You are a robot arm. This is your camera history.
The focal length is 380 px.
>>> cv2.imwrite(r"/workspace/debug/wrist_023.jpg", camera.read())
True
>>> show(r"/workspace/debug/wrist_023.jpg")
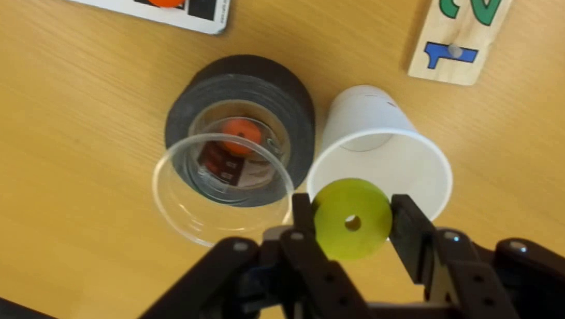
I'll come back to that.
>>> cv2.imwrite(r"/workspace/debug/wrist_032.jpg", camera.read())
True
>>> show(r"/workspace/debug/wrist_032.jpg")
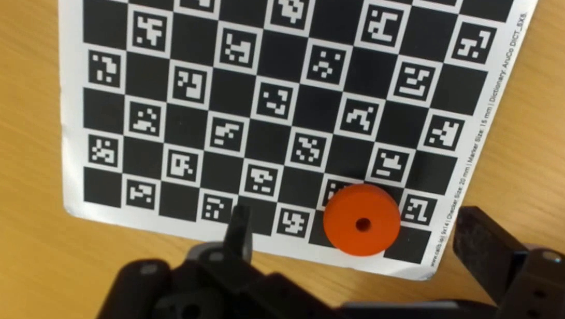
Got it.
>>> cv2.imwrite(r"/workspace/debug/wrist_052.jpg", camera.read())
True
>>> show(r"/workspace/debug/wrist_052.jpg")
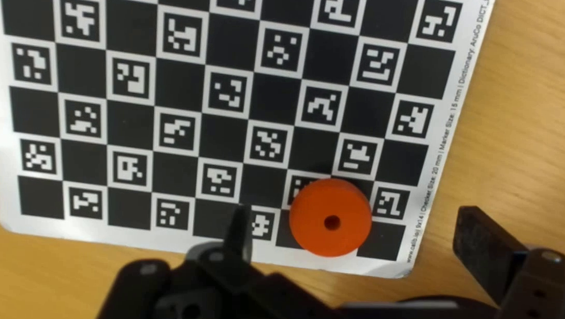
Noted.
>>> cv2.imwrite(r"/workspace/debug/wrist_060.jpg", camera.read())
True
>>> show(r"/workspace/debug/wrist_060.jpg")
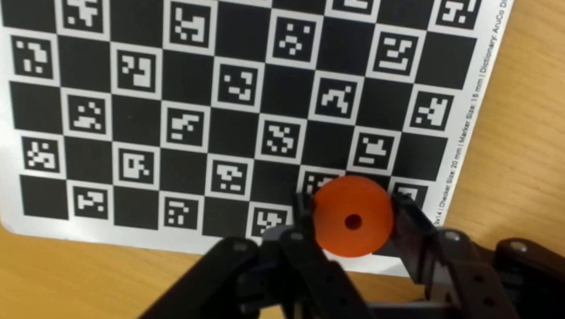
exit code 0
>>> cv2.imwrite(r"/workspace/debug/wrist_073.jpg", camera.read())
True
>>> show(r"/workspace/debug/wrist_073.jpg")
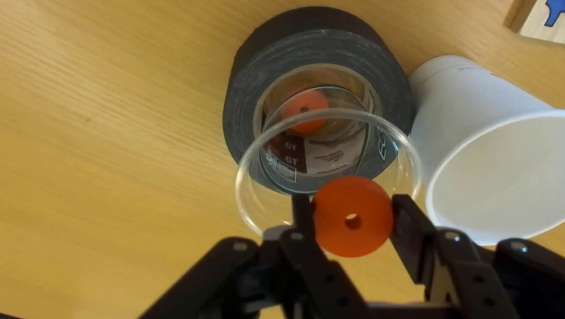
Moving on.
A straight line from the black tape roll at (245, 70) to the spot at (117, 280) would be 29.6 cm long.
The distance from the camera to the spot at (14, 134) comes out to 29.3 cm.
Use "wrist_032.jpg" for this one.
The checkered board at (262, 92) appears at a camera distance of 17.5 cm.
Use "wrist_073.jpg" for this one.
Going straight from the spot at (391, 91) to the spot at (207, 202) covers 19.1 cm.
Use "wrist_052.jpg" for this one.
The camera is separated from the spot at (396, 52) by 15.4 cm.
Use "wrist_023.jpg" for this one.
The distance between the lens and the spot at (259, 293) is 11.7 cm.
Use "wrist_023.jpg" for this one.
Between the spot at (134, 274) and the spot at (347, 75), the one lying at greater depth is the spot at (134, 274).
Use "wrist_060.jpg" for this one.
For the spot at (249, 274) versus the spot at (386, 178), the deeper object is the spot at (386, 178).
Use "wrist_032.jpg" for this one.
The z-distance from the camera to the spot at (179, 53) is 17.2 cm.
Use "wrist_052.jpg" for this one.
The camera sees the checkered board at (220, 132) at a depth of 16.5 cm.
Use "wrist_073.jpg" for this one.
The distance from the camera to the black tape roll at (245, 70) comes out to 21.8 cm.
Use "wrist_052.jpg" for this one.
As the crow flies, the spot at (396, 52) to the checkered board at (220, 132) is 8.0 cm.
